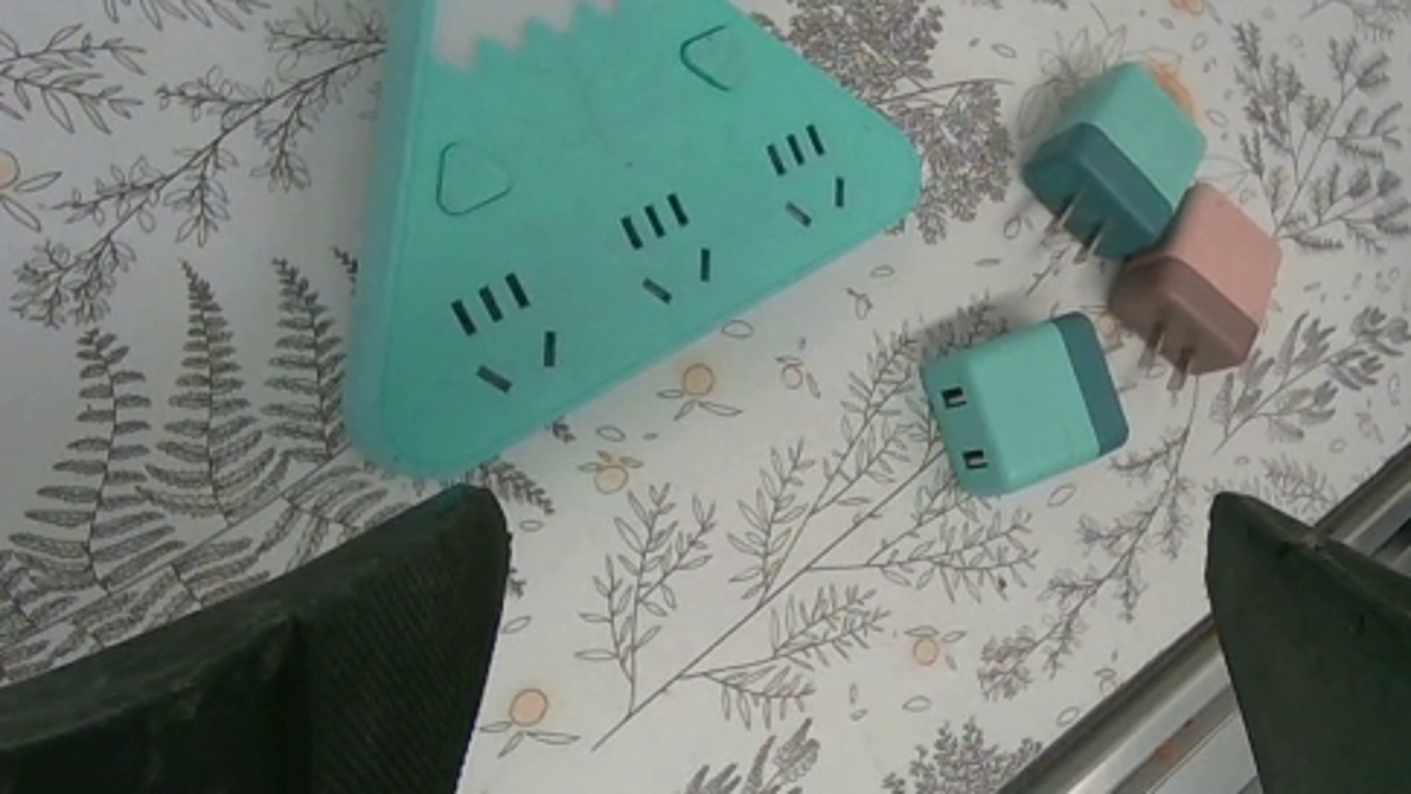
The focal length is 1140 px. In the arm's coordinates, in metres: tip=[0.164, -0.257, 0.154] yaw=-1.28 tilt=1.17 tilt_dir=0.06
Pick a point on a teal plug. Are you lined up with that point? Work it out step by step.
Teal plug: at (1022, 402)
Going straight down, the gripper lands at: (574, 573)
Offset right in the image ≈ 0.111 m
Offset up in the image ≈ 0.047 m
Image right, in the arm's axes = (cos(yaw), sin(yaw)) = (cos(-1.28), sin(-1.28)) = (0.287, -0.958)
Image up, in the arm's axes = (-sin(yaw), cos(yaw)) = (0.958, 0.287)
Move = offset right * image right + offset up * image up = 0.111 * (0.287, -0.958) + 0.047 * (0.958, 0.287) = (0.077, -0.093) m
New position = tip + move = (0.164, -0.257) + (0.077, -0.093) = (0.241, -0.350) m
Distance to move = sqrt(0.077^2 + (-0.093)^2) = 0.121 m
Lined up (within 0.02 m)? 0.121 >= 0.02, so no
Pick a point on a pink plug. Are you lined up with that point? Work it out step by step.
Pink plug: at (1191, 295)
Going straight down, the gripper lands at: (574, 573)
Offset right in the image ≈ 0.173 m
Offset up in the image ≈ 0.085 m
Image right, in the arm's axes = (cos(yaw), sin(yaw)) = (cos(-1.28), sin(-1.28)) = (0.287, -0.958)
Image up, in the arm's axes = (-sin(yaw), cos(yaw)) = (0.958, 0.287)
Move = offset right * image right + offset up * image up = 0.173 * (0.287, -0.958) + 0.085 * (0.958, 0.287) = (0.131, -0.141) m
New position = tip + move = (0.164, -0.257) + (0.131, -0.141) = (0.295, -0.398) m
Distance to move = sqrt(0.131^2 + (-0.141)^2) = 0.192 m
Lined up (within 0.02 m)? 0.192 >= 0.02, so no
